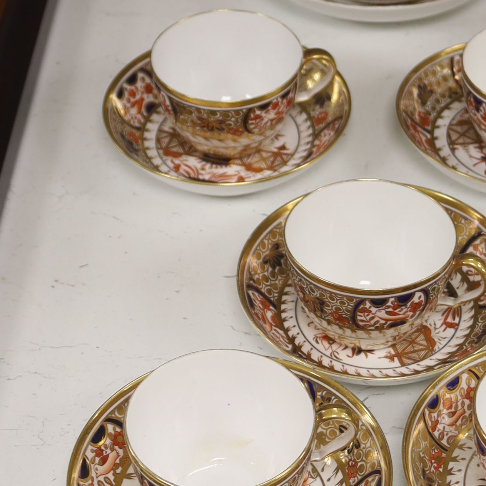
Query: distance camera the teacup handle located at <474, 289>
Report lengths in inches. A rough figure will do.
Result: 31
